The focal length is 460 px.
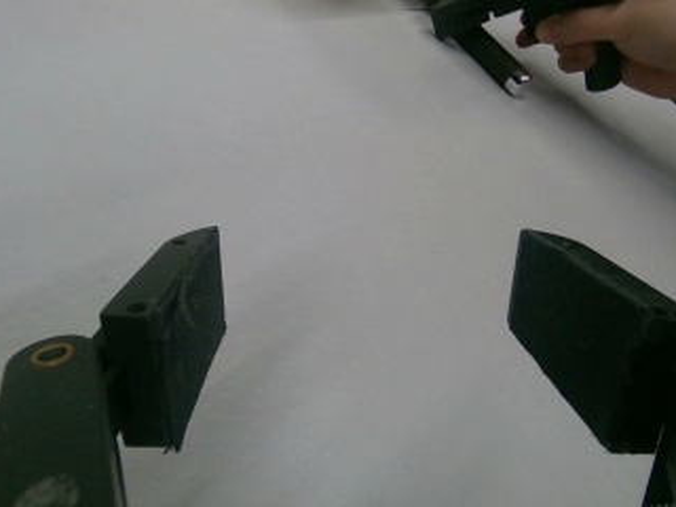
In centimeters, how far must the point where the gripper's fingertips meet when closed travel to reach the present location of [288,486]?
7.2

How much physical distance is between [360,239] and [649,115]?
15.90 inches

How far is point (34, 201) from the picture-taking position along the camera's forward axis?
14.9 cm

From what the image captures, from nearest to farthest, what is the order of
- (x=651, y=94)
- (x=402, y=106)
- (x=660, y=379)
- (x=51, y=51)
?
(x=660, y=379) < (x=51, y=51) < (x=402, y=106) < (x=651, y=94)

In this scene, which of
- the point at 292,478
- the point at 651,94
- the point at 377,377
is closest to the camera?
the point at 292,478

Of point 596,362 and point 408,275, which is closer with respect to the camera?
point 596,362

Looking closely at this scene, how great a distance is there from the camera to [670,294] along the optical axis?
0.927 ft

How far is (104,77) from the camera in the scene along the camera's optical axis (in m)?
0.19

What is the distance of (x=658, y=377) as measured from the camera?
7.5 centimetres

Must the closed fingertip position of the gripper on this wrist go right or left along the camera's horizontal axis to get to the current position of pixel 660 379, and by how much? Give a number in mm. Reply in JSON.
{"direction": "right", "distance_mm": 46}

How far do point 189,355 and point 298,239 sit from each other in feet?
0.37

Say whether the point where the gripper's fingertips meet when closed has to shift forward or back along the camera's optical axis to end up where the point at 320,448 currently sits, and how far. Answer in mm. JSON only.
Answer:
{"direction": "forward", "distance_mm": 31}

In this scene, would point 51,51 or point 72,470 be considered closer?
point 72,470

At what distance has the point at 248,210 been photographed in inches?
7.31

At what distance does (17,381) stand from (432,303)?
0.16 m

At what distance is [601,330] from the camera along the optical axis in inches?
3.23

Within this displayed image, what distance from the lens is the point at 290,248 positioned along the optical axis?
18.3 centimetres

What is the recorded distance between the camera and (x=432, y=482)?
6.00 inches

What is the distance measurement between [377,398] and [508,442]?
0.06m

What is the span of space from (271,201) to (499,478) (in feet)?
0.45

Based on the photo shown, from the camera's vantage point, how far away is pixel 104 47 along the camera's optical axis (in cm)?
20.5

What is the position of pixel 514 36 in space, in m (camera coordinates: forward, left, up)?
(0.425, -0.162, 0.199)

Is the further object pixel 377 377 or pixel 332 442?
pixel 377 377

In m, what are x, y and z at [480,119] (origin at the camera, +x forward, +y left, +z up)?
(0.314, -0.096, 0.091)

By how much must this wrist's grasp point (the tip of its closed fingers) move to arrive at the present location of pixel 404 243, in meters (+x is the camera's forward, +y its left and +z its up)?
(0.101, -0.025, 0.006)

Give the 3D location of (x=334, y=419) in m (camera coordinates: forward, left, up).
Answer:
(0.150, 0.001, -0.054)

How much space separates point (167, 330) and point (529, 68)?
0.42 meters
